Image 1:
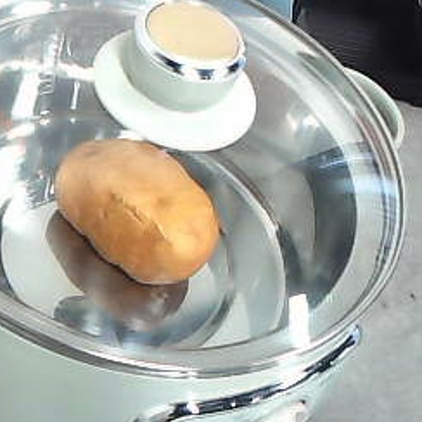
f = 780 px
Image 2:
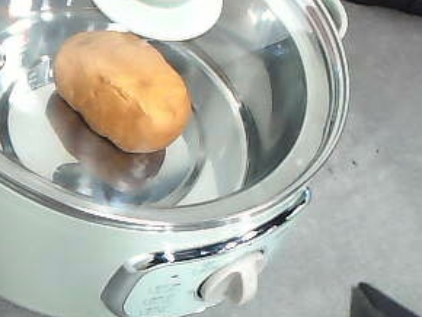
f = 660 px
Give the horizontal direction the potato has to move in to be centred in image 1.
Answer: Right
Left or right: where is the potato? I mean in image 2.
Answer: Left
